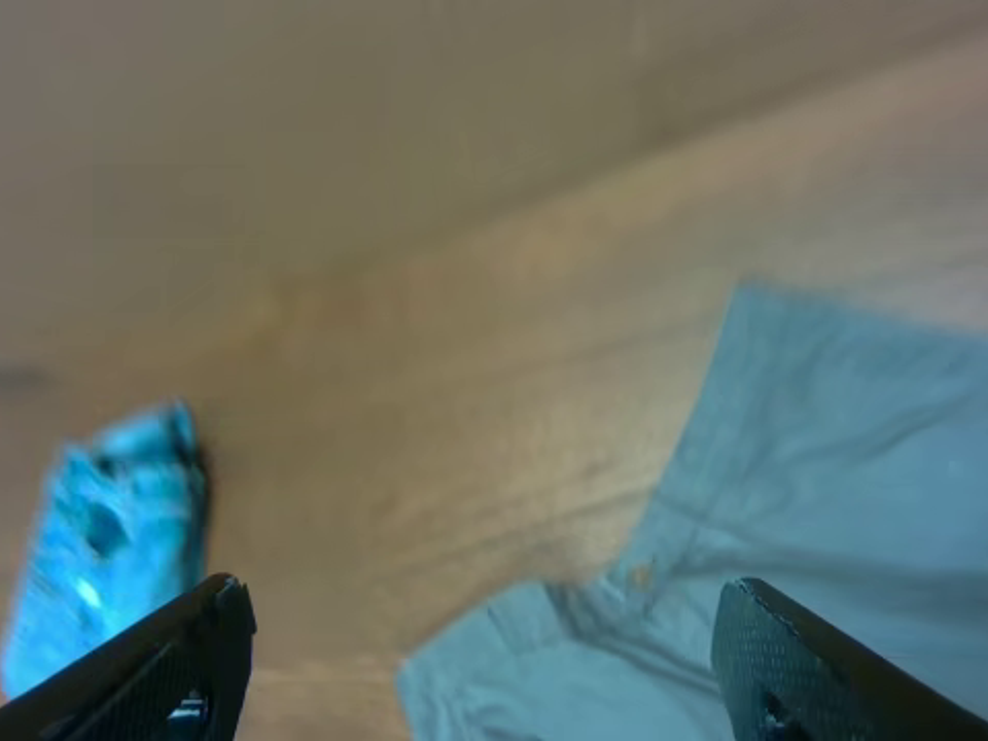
For alignment with the grey cloth seen at <906, 474>, what lateral step should the arm take? Reply in plain English. -> Measured sideways from the fingers, the position of the grey cloth seen at <906, 474> is 0.247 metres right.
Teleop check — nudging the hand 0.1 metres forward, would it still be short of the grey cloth seen at <906, 474>? -> Yes.
